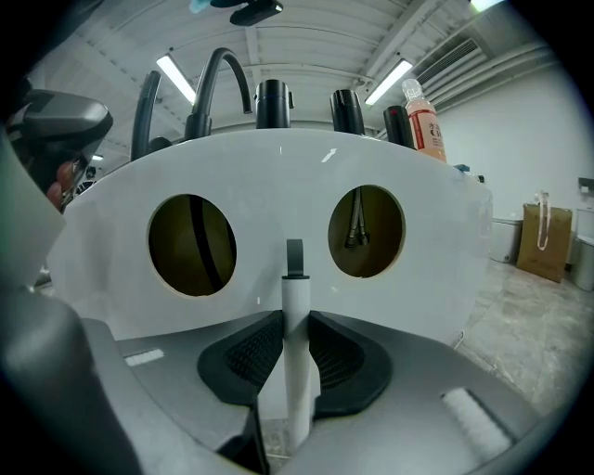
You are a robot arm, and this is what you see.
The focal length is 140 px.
**Question:** Please compute the straight-line distance between point (321, 120) and point (243, 121). Report lengths in metres.
**Answer:** 1.65 metres

**Question:** Along the viewing direction, how far away is point (243, 121), in metres?
**Answer:** 2.30 metres

**Question:** In this picture, how far from the camera is point (321, 120), in metres?
**Answer:** 2.45 metres

